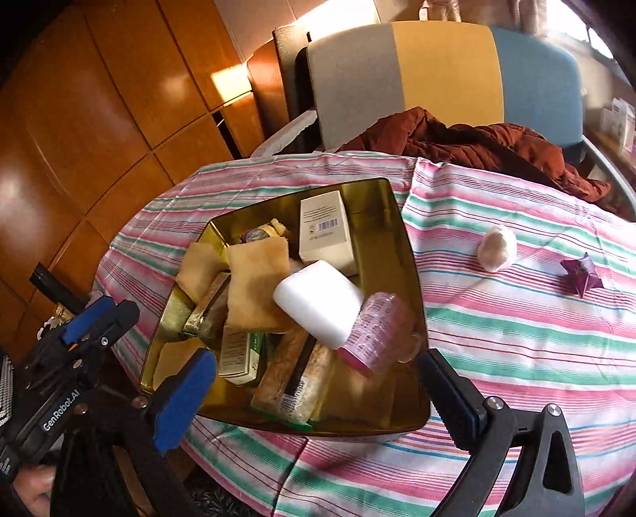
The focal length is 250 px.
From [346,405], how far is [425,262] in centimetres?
17.3

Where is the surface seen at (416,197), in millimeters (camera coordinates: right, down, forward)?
(146, -118, 326)

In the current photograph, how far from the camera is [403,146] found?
1.556ft

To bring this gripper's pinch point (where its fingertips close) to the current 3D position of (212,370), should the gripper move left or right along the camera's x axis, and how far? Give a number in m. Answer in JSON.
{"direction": "left", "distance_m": 0.050}

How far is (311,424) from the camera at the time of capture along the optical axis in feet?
0.581

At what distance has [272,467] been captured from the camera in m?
0.162

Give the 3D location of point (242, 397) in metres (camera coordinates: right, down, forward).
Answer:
(-0.074, 0.119, 0.215)

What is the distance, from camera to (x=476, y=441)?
0.175ft

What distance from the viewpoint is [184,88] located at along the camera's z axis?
739mm

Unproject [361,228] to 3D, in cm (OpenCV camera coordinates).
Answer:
(5.8, -6.4, 30.9)

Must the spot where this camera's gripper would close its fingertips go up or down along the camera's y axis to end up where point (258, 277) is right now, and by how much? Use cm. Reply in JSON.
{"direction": "up", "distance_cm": 3.7}

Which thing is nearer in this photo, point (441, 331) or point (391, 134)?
point (441, 331)

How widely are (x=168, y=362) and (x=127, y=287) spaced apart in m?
0.339

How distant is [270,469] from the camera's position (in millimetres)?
161

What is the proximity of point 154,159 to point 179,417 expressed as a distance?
1068mm

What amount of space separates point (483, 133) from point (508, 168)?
0.313 ft

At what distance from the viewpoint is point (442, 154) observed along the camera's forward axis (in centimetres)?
40.9

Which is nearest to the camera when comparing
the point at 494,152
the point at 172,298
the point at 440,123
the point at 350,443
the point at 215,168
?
the point at 350,443

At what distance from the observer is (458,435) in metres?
0.063

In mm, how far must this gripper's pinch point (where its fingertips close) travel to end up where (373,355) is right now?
63

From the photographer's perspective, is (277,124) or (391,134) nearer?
(391,134)

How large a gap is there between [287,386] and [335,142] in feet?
3.338

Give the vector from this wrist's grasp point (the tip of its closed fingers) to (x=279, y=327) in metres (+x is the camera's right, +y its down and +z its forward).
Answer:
(-0.031, 0.002, 0.057)

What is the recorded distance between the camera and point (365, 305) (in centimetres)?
20.1

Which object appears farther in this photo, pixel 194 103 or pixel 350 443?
pixel 194 103

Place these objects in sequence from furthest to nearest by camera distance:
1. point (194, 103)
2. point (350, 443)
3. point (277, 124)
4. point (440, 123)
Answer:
point (277, 124) > point (194, 103) > point (440, 123) > point (350, 443)

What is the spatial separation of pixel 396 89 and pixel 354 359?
3.052 feet
